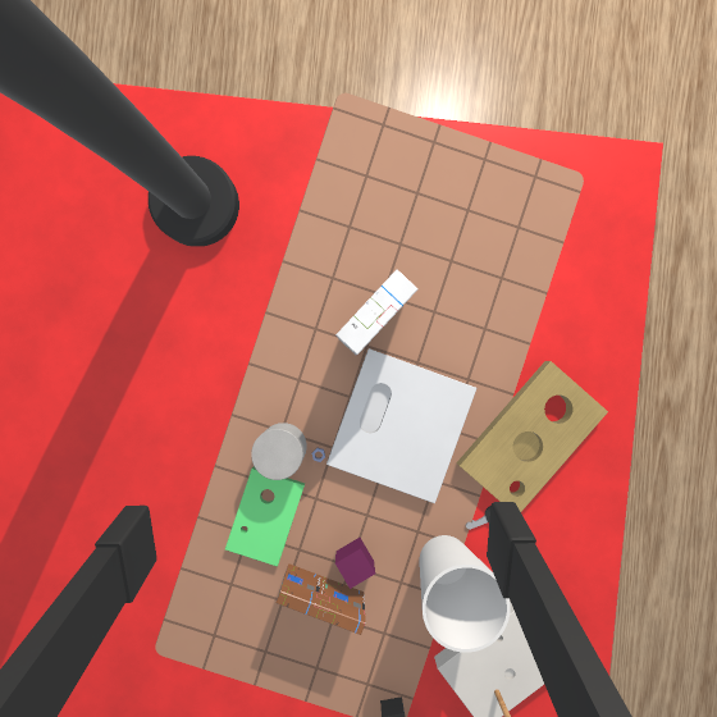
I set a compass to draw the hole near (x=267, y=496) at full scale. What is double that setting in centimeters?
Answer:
approximately 1.5 cm
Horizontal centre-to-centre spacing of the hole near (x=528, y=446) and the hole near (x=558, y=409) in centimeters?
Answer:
approximately 5.1 cm
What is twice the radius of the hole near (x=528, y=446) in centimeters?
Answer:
approximately 3.2 cm
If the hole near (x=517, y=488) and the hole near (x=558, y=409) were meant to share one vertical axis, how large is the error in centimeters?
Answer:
approximately 9.4 cm
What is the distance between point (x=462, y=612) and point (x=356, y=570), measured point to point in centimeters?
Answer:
approximately 11.0 cm
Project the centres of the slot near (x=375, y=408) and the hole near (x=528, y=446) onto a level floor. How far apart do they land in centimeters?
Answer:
approximately 16.5 cm
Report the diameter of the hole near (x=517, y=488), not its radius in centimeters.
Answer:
approximately 1.7 cm
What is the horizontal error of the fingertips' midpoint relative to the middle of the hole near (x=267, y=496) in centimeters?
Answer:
approximately 12.2 cm
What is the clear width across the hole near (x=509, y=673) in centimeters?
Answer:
approximately 1.1 cm
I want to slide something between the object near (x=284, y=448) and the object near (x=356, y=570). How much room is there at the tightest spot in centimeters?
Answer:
approximately 10.1 cm
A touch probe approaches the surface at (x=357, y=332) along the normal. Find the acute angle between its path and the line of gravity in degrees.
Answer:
approximately 0°
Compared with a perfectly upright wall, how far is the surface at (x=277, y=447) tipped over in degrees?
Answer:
approximately 90°
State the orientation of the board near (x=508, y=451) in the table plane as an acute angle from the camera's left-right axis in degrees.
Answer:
approximately 49°
